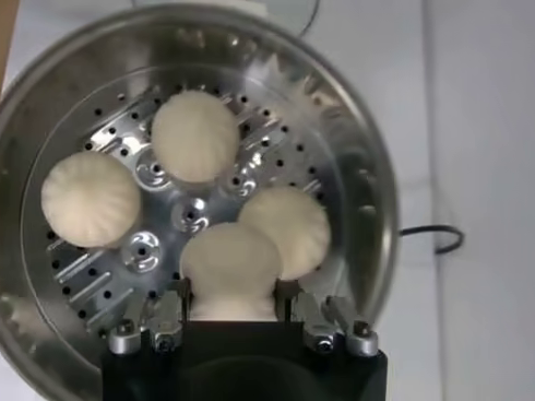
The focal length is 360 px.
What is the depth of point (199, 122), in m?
0.284
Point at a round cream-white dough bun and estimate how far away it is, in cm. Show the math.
Pixel: (91, 191)
Endpoints: (42, 199), (140, 199)
Apparent size = 140 - 42 = 98 px
True size ≈ 7.3 cm
Distance = focal length · true size / apparent size = 360 · 7.3 / 98 = 26.8 cm
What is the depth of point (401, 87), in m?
0.517
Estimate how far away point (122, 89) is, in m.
0.328
